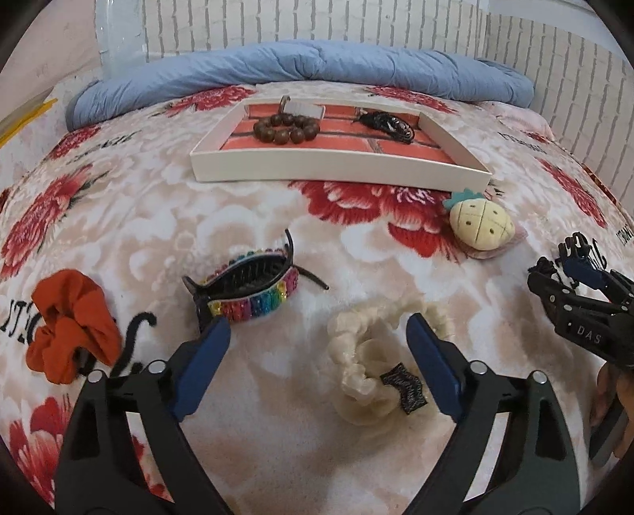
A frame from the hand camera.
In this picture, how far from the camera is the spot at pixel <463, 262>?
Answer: 17.7 centimeters.
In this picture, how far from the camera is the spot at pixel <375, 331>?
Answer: 12.4 centimeters.
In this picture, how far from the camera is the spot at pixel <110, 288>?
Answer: 14.0 centimeters.
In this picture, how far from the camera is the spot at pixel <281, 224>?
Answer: 19.7 centimeters.
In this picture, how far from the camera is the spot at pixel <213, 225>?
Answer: 19.1 centimeters.
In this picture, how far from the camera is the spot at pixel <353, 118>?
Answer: 38.7 centimeters.
